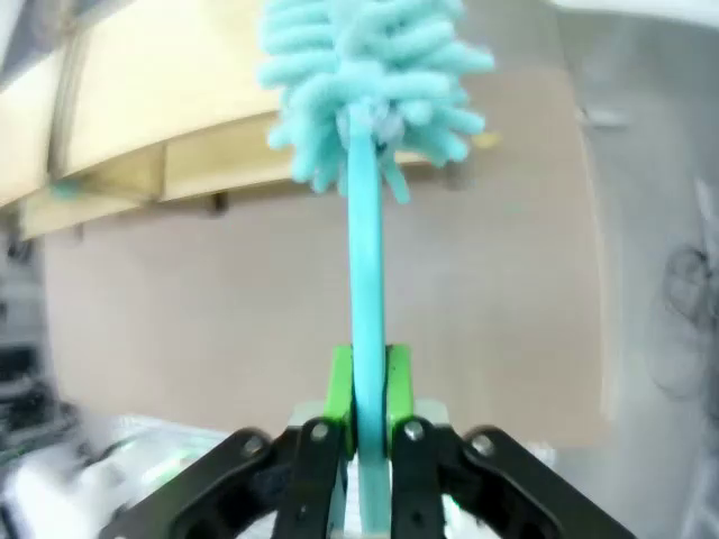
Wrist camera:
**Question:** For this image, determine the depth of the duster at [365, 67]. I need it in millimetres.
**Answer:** Somewhere near 118 millimetres.

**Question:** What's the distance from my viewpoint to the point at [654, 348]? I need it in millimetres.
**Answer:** The depth is 1242 millimetres.

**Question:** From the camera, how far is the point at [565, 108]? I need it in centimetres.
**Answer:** I'd say 54.5 centimetres.

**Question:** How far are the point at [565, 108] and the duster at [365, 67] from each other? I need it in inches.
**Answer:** Looks like 22.5 inches.

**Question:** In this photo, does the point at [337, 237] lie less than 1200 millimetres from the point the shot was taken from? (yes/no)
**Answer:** Yes

